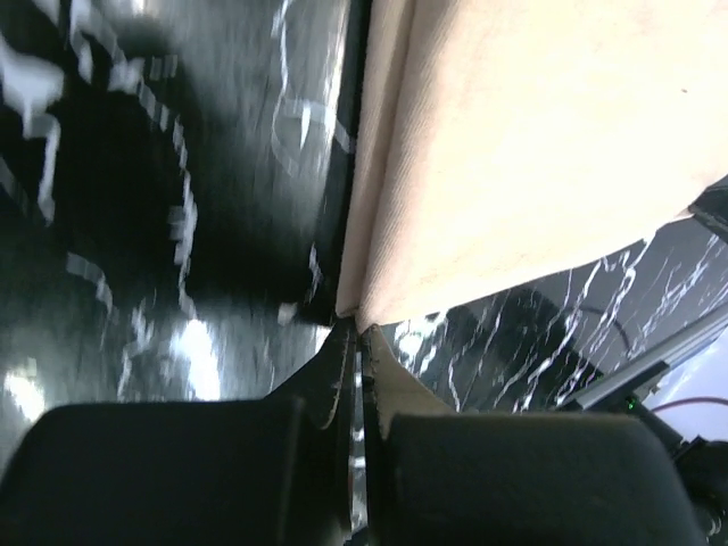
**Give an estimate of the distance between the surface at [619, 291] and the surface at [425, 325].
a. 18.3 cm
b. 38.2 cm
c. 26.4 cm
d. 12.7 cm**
a

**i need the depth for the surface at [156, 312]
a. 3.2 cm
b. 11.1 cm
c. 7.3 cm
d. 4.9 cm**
b

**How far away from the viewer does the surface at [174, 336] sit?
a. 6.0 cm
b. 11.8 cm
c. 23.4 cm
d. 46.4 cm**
b

